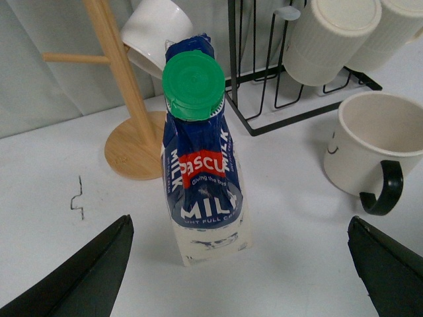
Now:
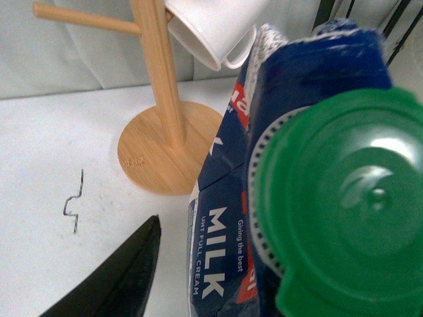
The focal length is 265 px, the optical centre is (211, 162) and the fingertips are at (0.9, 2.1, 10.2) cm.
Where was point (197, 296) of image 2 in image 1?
[170, 192]
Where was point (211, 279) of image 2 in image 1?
[176, 181]
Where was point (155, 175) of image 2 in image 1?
[137, 166]
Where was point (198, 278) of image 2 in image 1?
[169, 185]
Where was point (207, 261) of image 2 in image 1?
[172, 175]
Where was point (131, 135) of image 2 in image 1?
[113, 143]
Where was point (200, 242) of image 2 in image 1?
[168, 169]
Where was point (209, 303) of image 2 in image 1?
[176, 191]
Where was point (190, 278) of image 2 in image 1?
[165, 190]
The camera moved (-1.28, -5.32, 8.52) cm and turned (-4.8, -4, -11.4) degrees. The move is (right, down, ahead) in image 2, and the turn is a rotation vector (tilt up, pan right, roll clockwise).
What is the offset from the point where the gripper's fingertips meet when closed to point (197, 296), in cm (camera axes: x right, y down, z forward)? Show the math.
Match in image 1: (170, 192)
Lens distortion: small
Without the rotation = (170, 192) rotated by (4.8, 4, 11.4) degrees = (186, 163)
Shift in y = 163 - 296 = -133 px
Pixels from centre = 163 - 162 = 1 px
Depth = (focal length × move down - pixels from centre × move ahead) / shift = (265 × (-5.32) - 1 × 8.52) / (-133) = (-1409.8 - 8.52) / (-133) = -1418.32 / (-133) = 10.7 cm
Right of the camera = (x - centre x) × depth / focal length = (197 - 211) × 10.7 / 265 = -0.6 cm
Down from the camera = (y - centre y) × depth / focal length = (296 - 162) × 10.7 / 265 = 5.4 cm
Offset = (right, down, depth) - fingertips = (-0.6, 5.4, 10.7) - (0.9, 2.1, 10.2) = (-1.5, 3.3, 0.5) cm
Would the fingertips close on that exact spot? no
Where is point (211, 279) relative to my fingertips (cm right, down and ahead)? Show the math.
Match in image 1: (176, 181)
Lens distortion: small
Without the rotation = (176, 181) rotated by (4.8, 4, 11.4) degrees = (194, 153)
Shift in y = 153 - 279 = -126 px
Pixels from centre = 153 - 162 = -9 px
Depth = (focal length × move down - pixels from centre × move ahead) / shift = (265 × (-5.32) - (-9) × 8.52) / (-126) = (-1409.8 - (-76.68)) / (-126) = -1333.12 / (-126) = 10.6 cm
Right of the camera = (x - centre x) × depth / focal length = (211 - 211) × 10.6 / 265 = 0.0 cm
Down from the camera = (y - centre y) × depth / focal length = (279 - 162) × 10.6 / 265 = 4.7 cm
Offset = (right, down, depth) - fingertips = (0.0, 4.7, 10.6) - (0.9, 2.1, 10.2) = (-0.9, 2.6, 0.4) cm
Would the fingertips close on that exact spot? no
